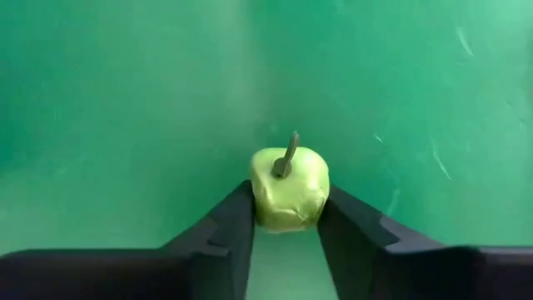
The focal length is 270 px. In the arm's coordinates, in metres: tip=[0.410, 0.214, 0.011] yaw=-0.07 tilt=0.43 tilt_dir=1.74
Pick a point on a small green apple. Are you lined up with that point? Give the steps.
Small green apple: pixel (290, 187)
Spot straight below the gripper: (292, 196)
Error right in the picture ≈ 0.000 m
Error up in the picture ≈ 0.005 m
Picture right, in the arm's axes = (cos(yaw), sin(yaw)) = (cos(-0.07), sin(-0.07)) = (0.998, -0.070)
Picture up, in the arm's axes = (-sin(yaw), cos(yaw)) = (0.070, 0.998)
Move = error right · picture right + error up · picture up = 0.000 · (0.998, -0.070) + 0.005 · (0.070, 0.998) = (0.000, 0.005) m
Target = tip + move = (0.410, 0.214) + (0.000, 0.005) = (0.410, 0.219) m
Length of the move = √(0.000² + 0.005²) = 0.005 m
Lined up (within 0.02 m)? 0.005 < 0.02, so yes
